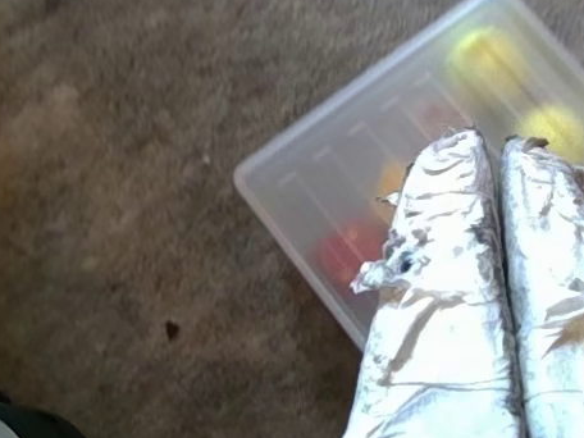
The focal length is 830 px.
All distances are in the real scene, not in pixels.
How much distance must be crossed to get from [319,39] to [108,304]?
0.293 metres

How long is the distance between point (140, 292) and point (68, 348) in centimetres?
7.2

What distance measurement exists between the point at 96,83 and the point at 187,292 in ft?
0.681

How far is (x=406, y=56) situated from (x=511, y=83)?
8.9cm

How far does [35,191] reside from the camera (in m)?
0.748

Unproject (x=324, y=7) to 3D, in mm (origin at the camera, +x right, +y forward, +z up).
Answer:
(31, 751, 192)

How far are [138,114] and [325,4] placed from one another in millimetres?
193

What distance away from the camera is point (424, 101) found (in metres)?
0.663

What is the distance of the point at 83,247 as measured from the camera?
2.395 feet

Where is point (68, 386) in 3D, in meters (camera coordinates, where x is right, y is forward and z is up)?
(-0.178, 0.705, -0.136)

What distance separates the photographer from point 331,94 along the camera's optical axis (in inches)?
28.75

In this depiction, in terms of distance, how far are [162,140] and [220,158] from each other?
0.055 meters

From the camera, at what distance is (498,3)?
2.129 ft

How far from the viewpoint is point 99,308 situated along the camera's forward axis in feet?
2.351

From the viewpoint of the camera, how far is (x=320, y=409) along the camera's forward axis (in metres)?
0.671

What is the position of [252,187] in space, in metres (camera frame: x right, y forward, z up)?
(-0.028, 0.640, 0.024)

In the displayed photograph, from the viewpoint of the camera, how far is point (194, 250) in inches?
28.19

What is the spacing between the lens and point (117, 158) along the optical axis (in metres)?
0.745
